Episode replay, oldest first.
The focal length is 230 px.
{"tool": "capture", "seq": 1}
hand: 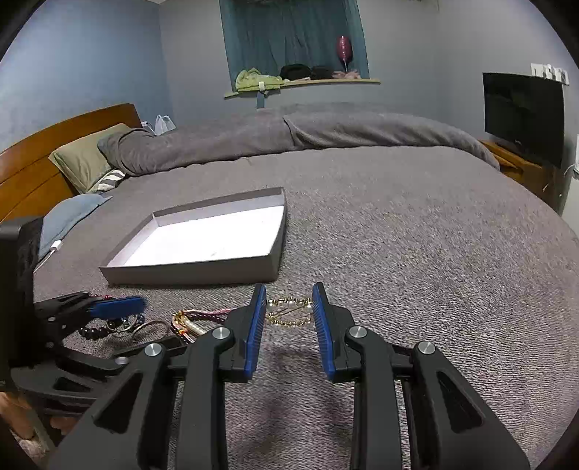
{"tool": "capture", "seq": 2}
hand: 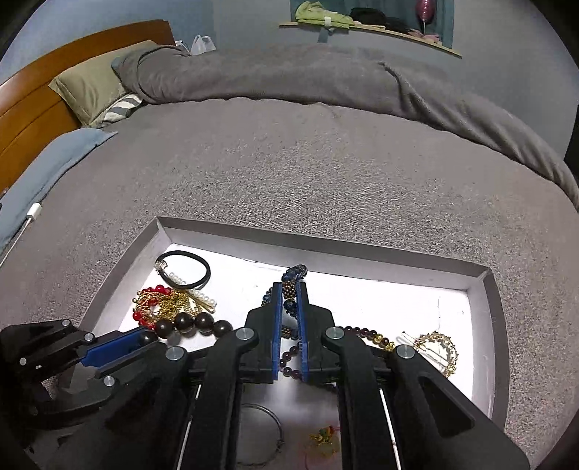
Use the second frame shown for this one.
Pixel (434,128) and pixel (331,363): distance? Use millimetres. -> about 542 mm
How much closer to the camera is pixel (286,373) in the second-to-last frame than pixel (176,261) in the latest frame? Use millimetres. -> 39 mm
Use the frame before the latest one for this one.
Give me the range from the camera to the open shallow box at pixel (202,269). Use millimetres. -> about 234 mm
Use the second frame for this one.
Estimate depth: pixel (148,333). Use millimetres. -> about 119 mm
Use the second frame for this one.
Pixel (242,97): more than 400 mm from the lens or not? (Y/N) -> Y
